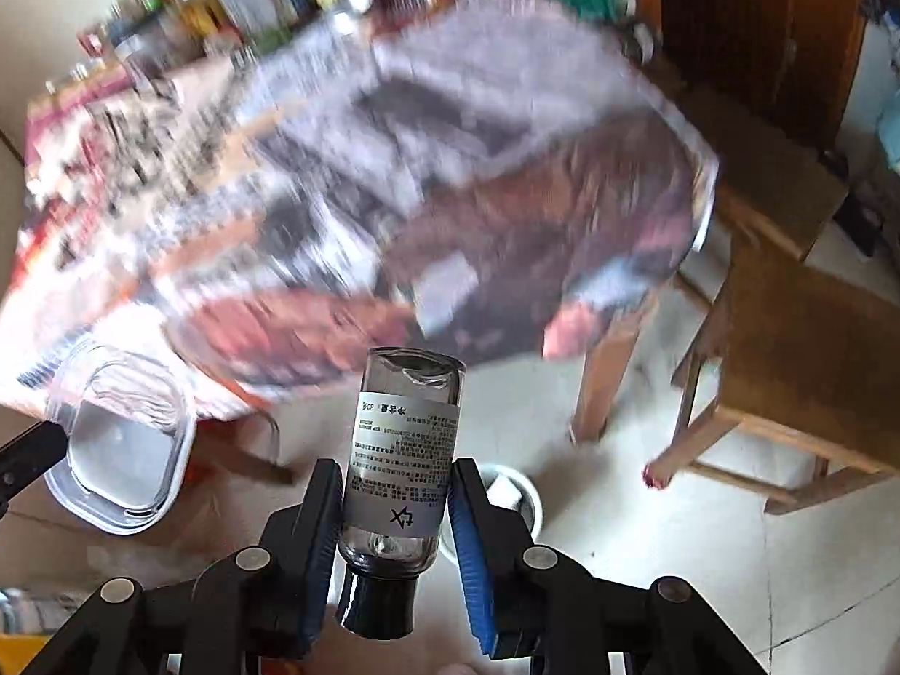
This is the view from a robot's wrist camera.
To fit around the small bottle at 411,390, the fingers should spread 0.025 m.
